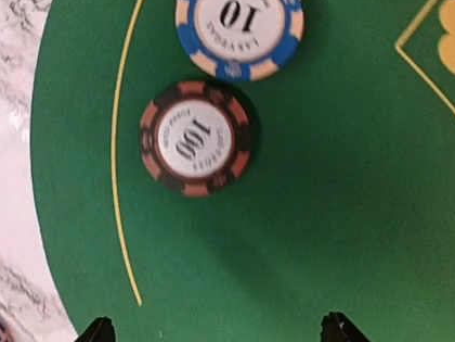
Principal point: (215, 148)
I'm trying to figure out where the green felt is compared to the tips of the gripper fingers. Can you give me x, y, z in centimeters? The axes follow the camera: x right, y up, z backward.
(5.9, 2.7, -4.2)
